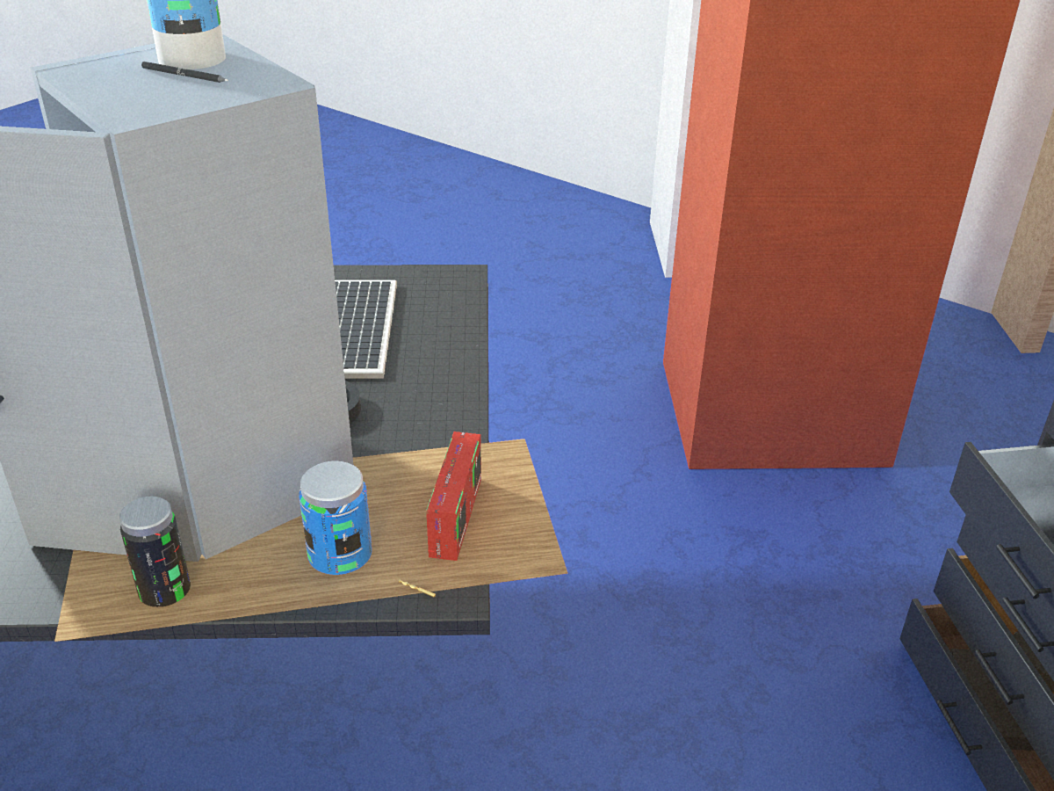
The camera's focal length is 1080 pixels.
For this image, determine the depth of the jar near (335, 518).
Answer:
I'd say 4.3 feet.
how far away is the keyboard near (364, 325) from the camera in this shot
Answer:
About 6.1 feet.
How far is the jar near (335, 518) away from the keyboard near (364, 325)?
Answer:
Around 1.9 feet, point to point.
Where along the depth axis is the point at (613, 506), counting from the camera?
Answer:
Close to 8.5 feet.
